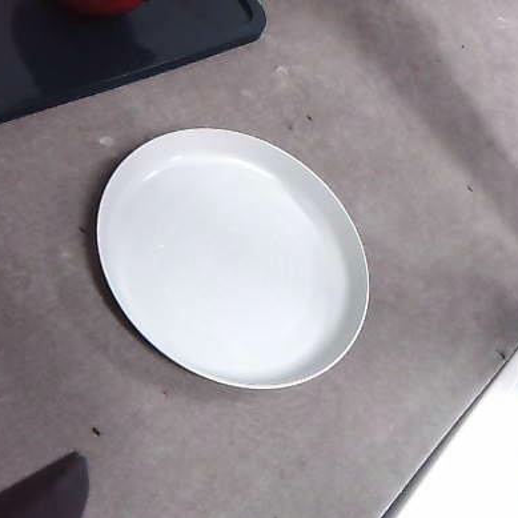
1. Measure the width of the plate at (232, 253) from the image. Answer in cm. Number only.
18.6
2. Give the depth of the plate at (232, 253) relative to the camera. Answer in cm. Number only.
40.5
